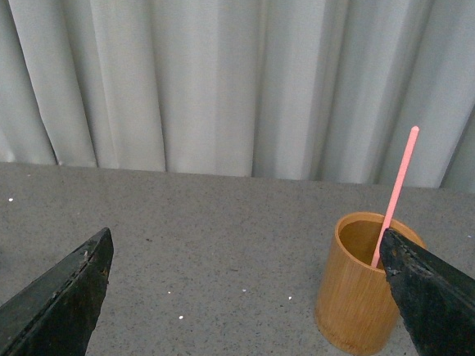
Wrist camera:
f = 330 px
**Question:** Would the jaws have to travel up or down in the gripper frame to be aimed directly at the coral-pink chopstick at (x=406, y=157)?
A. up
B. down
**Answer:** B. down

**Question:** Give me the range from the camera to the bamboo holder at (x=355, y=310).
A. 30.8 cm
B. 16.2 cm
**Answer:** A. 30.8 cm

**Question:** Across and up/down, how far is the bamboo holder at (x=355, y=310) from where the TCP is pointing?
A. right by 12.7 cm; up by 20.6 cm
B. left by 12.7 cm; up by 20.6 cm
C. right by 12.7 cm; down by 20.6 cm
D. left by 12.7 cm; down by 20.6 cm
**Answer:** C. right by 12.7 cm; down by 20.6 cm

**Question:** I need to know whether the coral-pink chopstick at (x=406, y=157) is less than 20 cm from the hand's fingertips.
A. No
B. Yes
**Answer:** A. No

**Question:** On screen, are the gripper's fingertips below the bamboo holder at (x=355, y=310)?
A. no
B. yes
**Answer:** A. no

